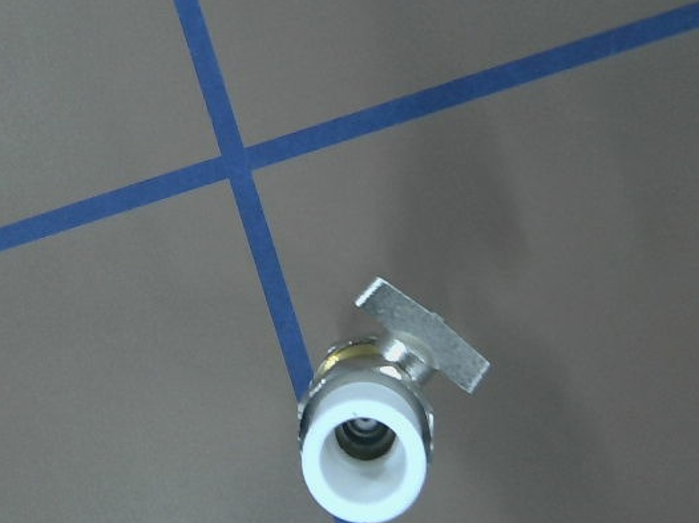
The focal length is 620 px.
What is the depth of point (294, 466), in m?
0.26
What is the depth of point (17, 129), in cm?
26.8
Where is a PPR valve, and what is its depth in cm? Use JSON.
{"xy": [364, 409], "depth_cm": 17.1}
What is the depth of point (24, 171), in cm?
26.8
